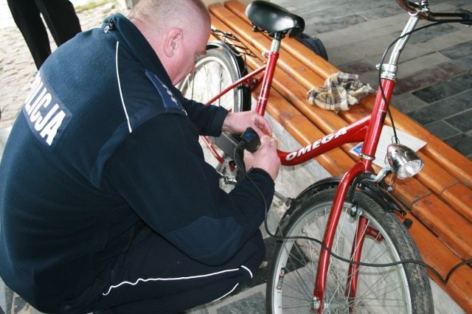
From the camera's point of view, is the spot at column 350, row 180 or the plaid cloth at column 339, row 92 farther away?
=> The plaid cloth at column 339, row 92
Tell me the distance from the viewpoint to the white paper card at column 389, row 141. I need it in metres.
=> 2.48 m
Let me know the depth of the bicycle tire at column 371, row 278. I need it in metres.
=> 2.48 m
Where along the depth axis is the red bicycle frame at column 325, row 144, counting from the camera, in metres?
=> 2.31 m
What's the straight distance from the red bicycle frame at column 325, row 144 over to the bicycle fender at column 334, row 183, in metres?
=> 0.17 m
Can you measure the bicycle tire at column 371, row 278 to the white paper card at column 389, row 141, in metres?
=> 0.51 m
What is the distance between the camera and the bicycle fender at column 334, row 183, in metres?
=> 2.20 m
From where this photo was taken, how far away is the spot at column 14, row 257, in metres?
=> 2.03 m
